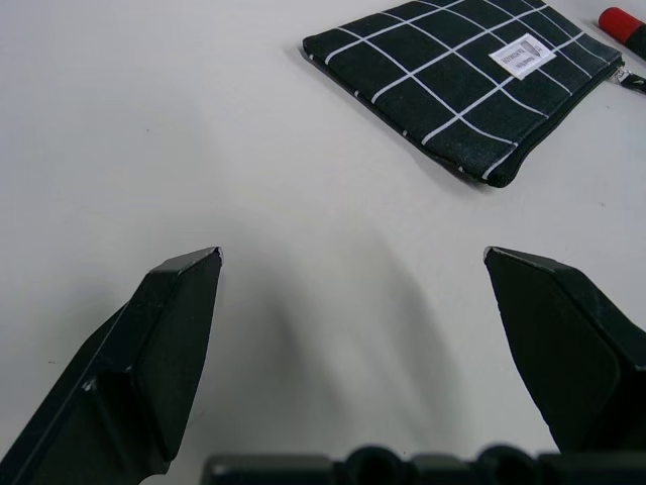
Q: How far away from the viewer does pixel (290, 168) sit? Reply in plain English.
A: About 16.9 centimetres.
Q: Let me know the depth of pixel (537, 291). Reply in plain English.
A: Depth: 7.9 centimetres.
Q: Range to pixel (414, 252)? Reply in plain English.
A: Somewhere near 16.0 centimetres.
